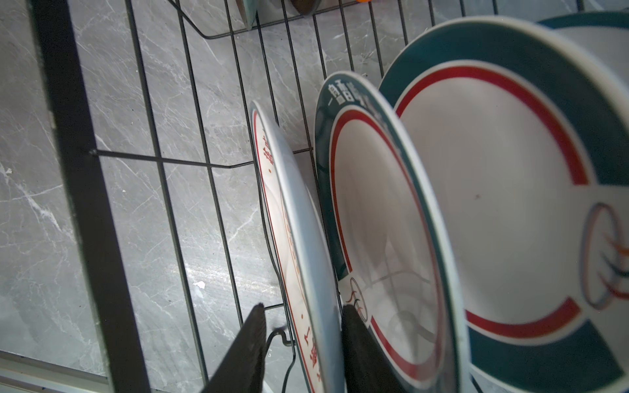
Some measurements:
Query: Determine whether the spot at column 542, row 115 is positioned at a distance of less than 20 cm from the camera. Return a boolean.
Result: true
Query: Determine whether the spot at column 483, row 107 is positioned at a distance of less than 7 cm from the camera. Return a boolean.
Result: false
Query: I'm trying to figure out if the spot at column 302, row 63 or the spot at column 57, row 98 is closer to the camera. Which? Answer in a sentence.
Result: That's the spot at column 57, row 98.
Query: So how far away from us is the spot at column 226, row 357 in this picture? Tell me briefly.
Result: Close to 6.7 cm.
Query: For this image, is the spot at column 240, row 150 less than 30 cm away from the camera? Return a boolean.
Result: true
Query: 20 cm — is the spot at column 297, row 374 closer than that to the camera? Return a boolean.
Result: false
